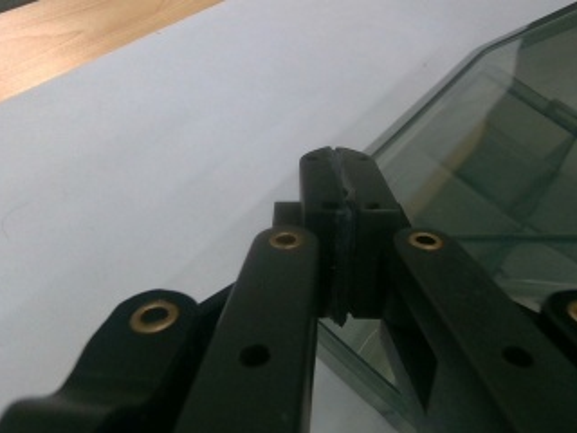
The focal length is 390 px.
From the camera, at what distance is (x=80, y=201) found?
19.6 centimetres

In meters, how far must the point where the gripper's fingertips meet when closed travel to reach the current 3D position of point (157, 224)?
0.116

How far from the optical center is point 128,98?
0.233 m

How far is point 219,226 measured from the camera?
7.87 inches

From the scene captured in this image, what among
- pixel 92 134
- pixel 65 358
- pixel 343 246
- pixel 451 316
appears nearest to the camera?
pixel 451 316

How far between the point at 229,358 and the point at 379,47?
29.1cm

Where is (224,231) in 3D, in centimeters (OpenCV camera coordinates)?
(-3.2, 0.8, 19.9)

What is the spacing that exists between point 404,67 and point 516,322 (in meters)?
0.265

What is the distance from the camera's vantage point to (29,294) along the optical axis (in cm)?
17.1

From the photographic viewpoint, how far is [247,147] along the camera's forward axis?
0.745 feet

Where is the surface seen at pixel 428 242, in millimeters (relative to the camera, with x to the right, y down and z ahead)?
(30, 6, 83)

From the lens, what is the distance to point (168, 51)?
0.258 m

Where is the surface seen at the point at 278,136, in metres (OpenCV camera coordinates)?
(-0.006, -0.048, 0.234)

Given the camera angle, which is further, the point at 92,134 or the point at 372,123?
the point at 372,123

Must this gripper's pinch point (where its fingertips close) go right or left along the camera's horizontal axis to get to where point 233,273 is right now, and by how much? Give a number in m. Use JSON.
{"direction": "left", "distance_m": 0.036}

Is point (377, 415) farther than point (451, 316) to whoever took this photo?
Yes

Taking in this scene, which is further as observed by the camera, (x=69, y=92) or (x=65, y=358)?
(x=69, y=92)

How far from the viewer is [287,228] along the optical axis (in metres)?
0.088

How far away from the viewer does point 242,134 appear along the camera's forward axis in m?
0.232

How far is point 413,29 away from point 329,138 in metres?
0.149

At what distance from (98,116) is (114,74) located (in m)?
0.034

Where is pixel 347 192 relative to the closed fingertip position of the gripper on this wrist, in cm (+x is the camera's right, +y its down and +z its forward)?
(0.5, -0.2, -0.8)

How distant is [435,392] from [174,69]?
24.3 cm

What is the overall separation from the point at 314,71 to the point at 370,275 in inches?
8.31

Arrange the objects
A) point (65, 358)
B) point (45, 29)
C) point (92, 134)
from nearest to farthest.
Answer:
point (65, 358) < point (92, 134) < point (45, 29)

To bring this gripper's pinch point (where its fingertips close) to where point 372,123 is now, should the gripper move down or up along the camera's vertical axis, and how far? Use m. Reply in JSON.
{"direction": "up", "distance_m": 0.056}

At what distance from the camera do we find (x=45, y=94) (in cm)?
22.6
